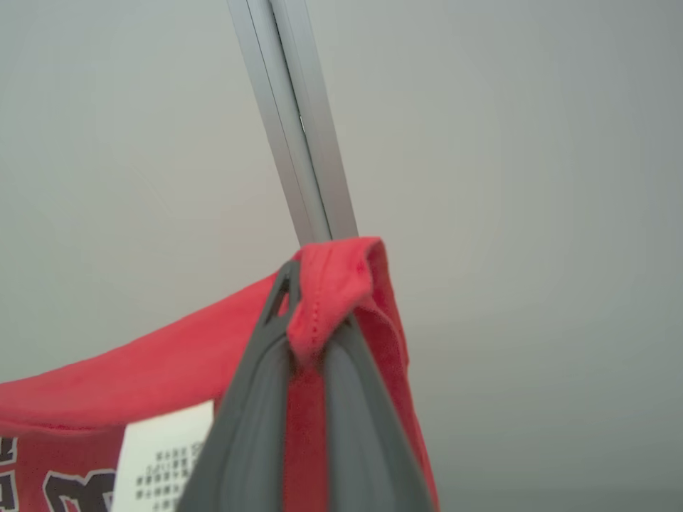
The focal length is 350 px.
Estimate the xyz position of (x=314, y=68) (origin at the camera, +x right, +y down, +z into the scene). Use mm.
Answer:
(-27, -179, 326)

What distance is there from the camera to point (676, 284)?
361mm

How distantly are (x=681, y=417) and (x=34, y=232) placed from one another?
2.856ft

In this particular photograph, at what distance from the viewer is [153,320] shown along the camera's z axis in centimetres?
47.8

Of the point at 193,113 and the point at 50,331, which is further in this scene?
the point at 50,331

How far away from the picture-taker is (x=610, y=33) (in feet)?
0.944

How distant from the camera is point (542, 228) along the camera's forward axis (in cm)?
35.7

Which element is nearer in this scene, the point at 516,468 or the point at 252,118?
the point at 252,118

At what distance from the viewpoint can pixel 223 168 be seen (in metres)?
0.374

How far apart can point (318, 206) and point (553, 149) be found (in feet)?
0.751

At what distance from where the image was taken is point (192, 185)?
15.20 inches

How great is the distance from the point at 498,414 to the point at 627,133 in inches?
13.75

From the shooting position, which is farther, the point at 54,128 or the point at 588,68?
the point at 54,128

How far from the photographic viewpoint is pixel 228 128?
358 millimetres

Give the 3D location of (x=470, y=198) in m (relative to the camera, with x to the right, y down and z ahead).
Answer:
(0.126, -0.057, 0.354)

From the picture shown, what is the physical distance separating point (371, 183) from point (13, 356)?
0.715 metres

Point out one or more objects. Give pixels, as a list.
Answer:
- white printed label (165,463)

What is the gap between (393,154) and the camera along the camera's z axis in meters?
0.346
